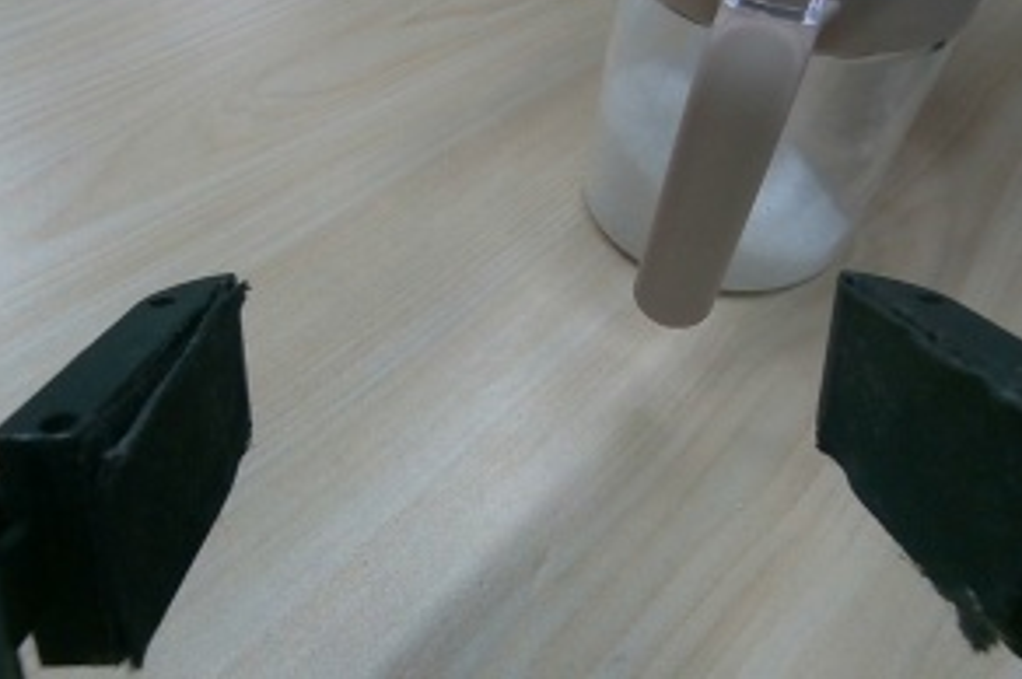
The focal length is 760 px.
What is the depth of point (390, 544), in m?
0.156
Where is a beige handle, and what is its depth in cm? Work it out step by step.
Location: (757, 54)
Opposite edges: (673, 151), (759, 183)
Apparent span = √((759 - 673)² + (183 - 151)²) = 92 px
Actual span ≈ 1.7 cm
Depth = focal length · actual span / apparent span = 760 · 1.7 / 92 = 14.0 cm
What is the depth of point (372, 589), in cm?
15.0
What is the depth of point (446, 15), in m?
0.309
